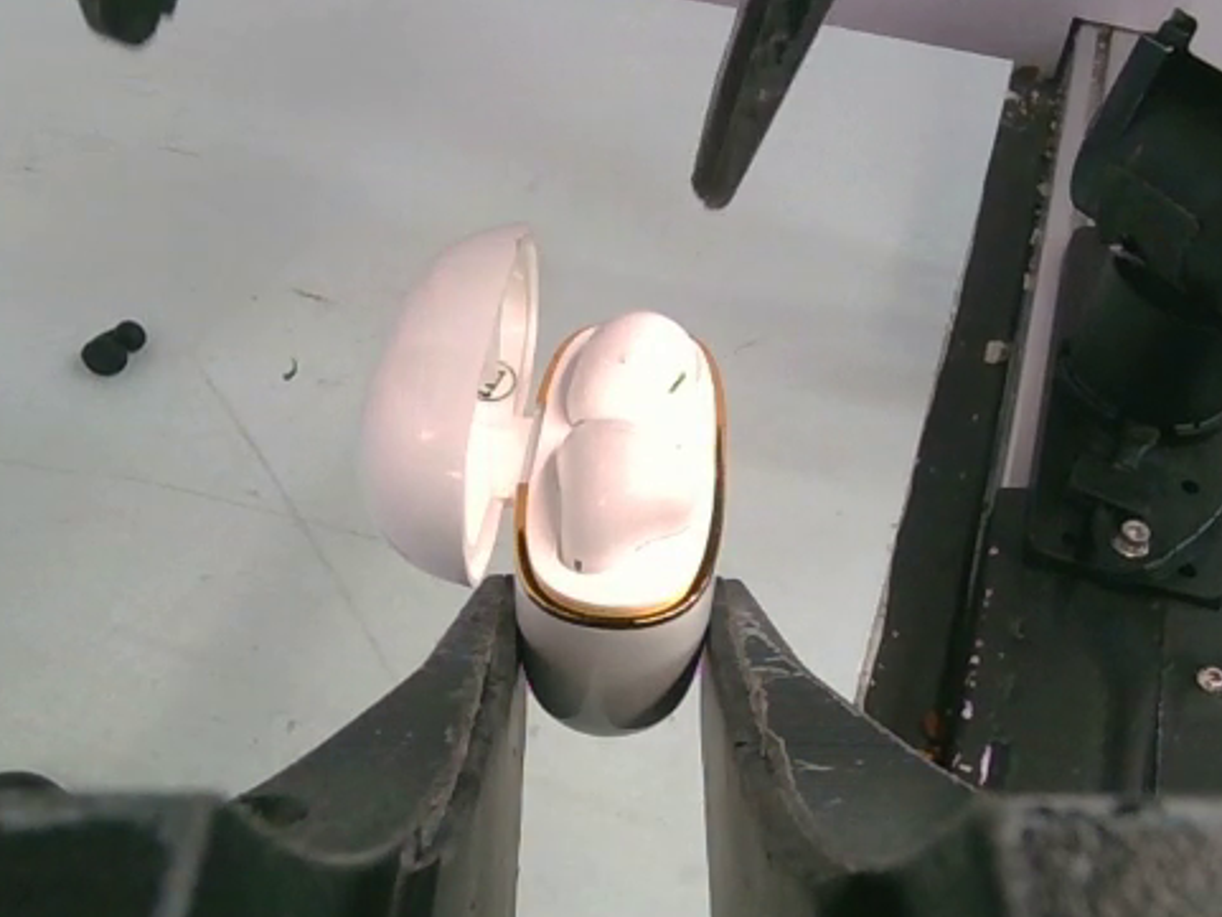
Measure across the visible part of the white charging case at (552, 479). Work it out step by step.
Physical size ≈ 4.1 cm
Edges: (379, 368), (713, 583)
Size in pixels = √((713 - 379)² + (583 - 368)²) = 397 px
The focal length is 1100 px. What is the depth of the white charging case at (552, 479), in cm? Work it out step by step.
Depth = focal length · physical size / size in pixels = 1100 · 4.1 / 397 = 11.4 cm
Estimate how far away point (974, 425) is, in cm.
44.4
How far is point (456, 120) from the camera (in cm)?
57.1
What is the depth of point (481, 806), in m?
0.084
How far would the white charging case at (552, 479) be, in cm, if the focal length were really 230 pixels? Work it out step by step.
Depth = focal length · physical size / size in pixels = 230 · 4.1 / 397 = 2.4 cm
